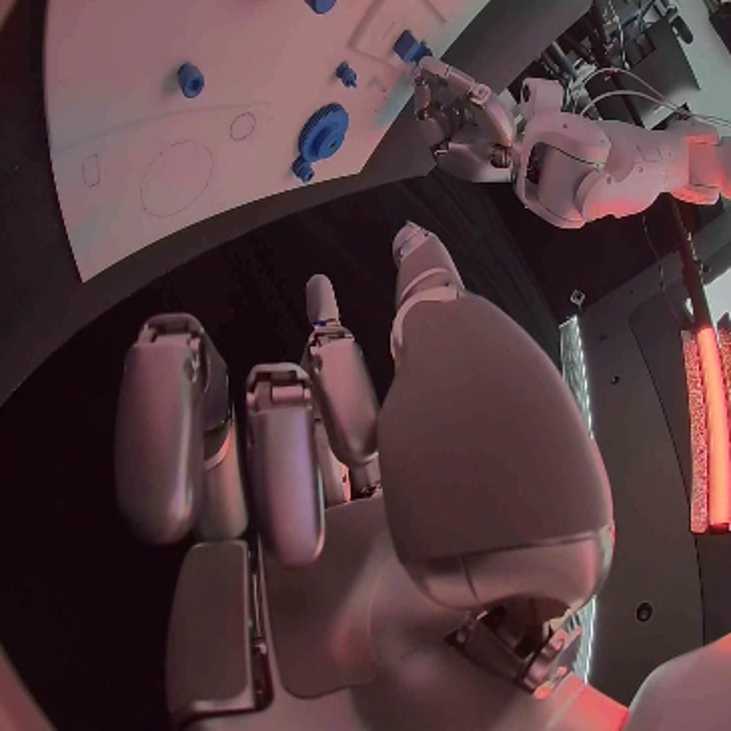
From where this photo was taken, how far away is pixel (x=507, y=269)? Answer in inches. 72.4
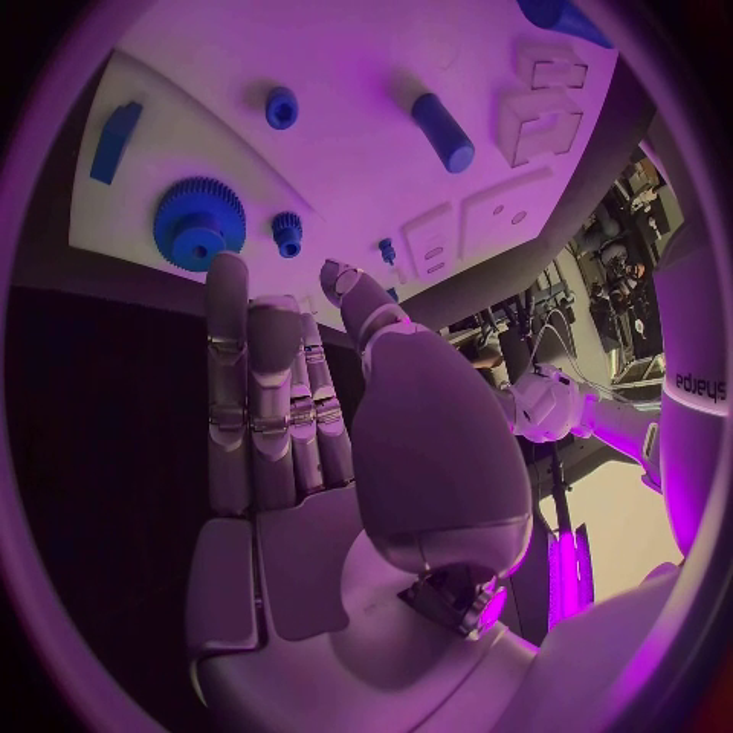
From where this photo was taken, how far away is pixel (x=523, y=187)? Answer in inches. 5.5
